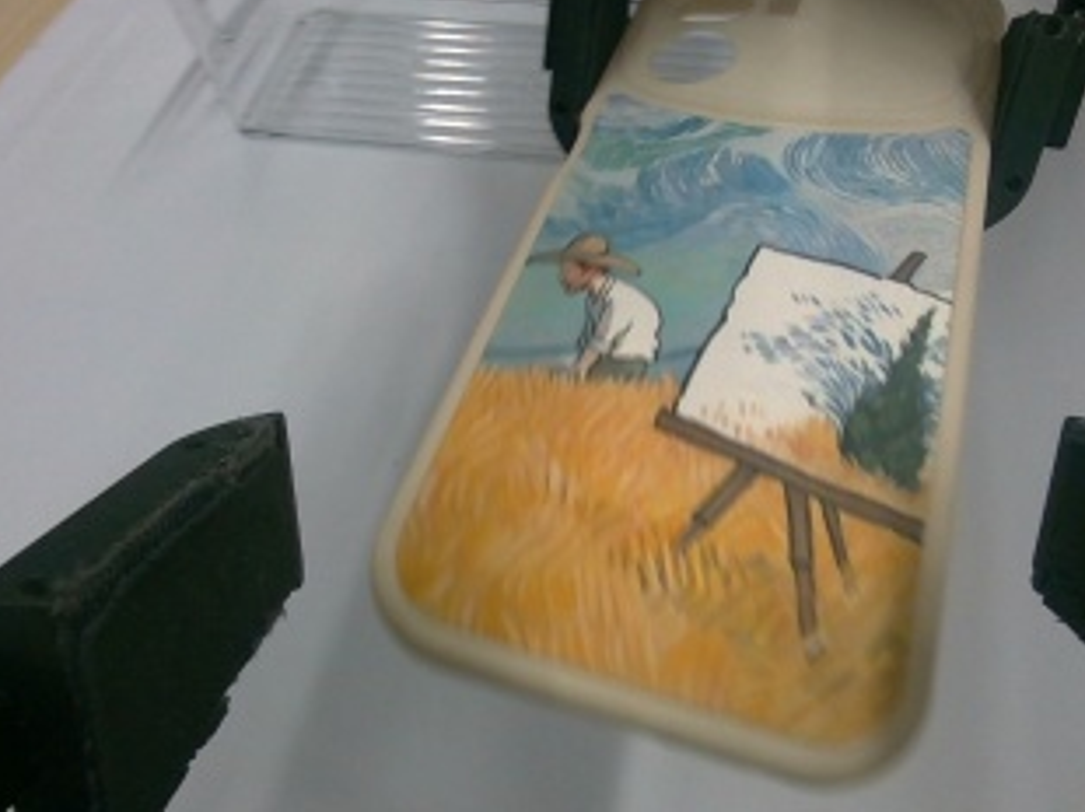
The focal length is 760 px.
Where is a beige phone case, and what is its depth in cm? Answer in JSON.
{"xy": [666, 530], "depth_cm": 11.0}
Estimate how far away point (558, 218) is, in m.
0.14
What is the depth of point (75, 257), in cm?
29.3
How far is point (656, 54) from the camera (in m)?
0.16
